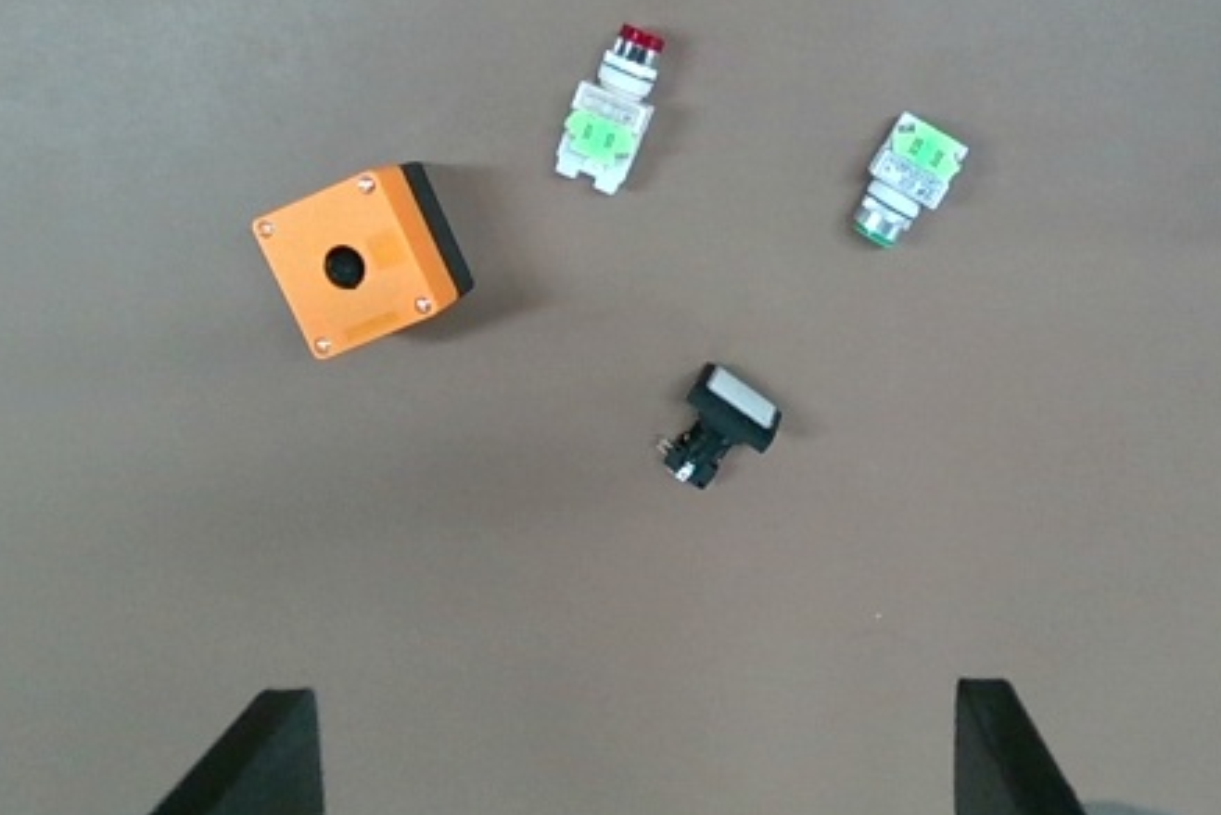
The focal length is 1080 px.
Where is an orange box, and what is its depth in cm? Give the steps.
Location: (365, 260)
Edge pixels: (284, 295), (446, 222)
Span in pixels = √((446 - 284)² + (295 - 222)²) = 178 px
True span ≈ 8.8 cm
Depth = focal length × true span / span in pixels = 1080 × 8.8 / 178 = 53.4 cm
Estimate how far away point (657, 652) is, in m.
0.63
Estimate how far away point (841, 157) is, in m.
0.56
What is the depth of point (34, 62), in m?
0.58
